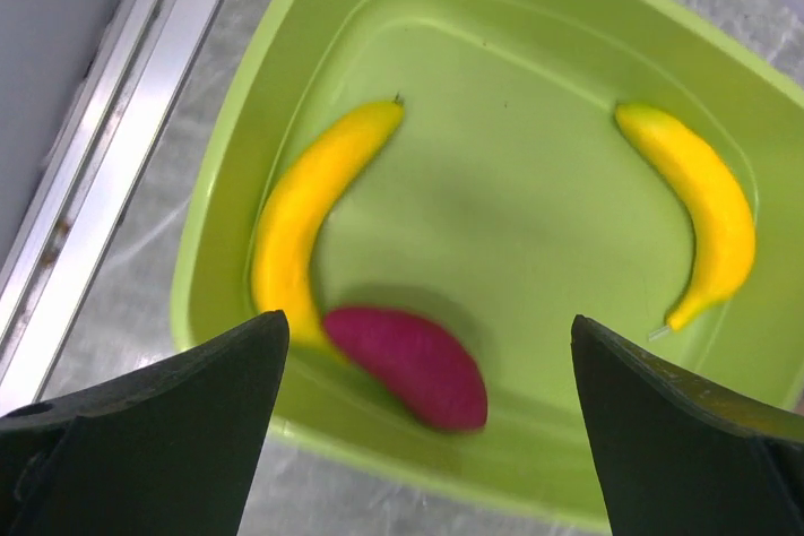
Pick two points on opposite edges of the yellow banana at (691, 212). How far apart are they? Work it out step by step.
Actual size: about 13.5 cm
Opposite edges: (676, 119), (707, 308)
Size in the image = sqrt((707 - 676)^2 + (308 - 119)^2) = 192 px
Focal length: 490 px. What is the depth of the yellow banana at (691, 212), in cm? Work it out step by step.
Depth = focal length * actual size / size in the image = 490 * 13.5 / 192 = 34.5 cm
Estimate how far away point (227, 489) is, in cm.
10.9
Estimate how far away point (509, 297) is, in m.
0.337
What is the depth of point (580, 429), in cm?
35.2
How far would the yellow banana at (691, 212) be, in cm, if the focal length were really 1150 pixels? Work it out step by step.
Depth = focal length * actual size / size in the image = 1150 * 13.5 / 192 = 80.9 cm
